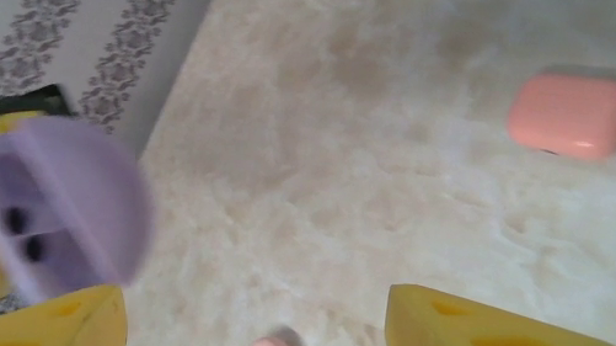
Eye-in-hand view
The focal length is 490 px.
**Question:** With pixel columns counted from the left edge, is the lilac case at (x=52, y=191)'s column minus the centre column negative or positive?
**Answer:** negative

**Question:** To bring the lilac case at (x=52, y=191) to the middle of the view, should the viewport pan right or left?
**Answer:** left

